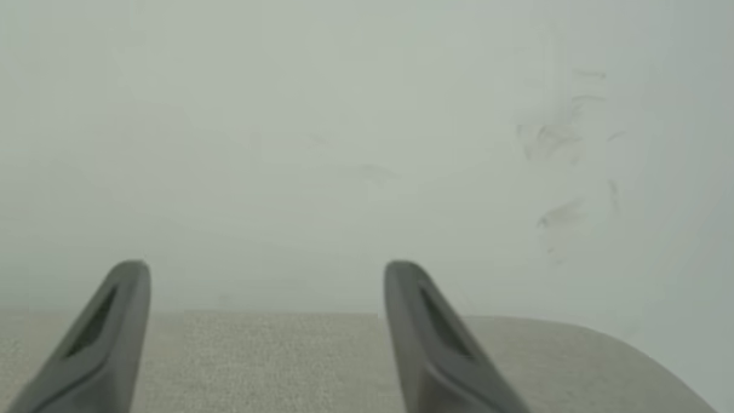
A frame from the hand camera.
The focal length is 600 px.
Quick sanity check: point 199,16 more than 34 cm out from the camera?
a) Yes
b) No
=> a)
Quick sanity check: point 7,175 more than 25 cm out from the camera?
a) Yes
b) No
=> a)
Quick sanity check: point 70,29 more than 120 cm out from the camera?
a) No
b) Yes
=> a)
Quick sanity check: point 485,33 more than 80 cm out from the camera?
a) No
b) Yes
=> a)
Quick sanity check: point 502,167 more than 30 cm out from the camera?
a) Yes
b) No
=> a)
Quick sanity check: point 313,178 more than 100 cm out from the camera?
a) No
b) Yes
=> a)
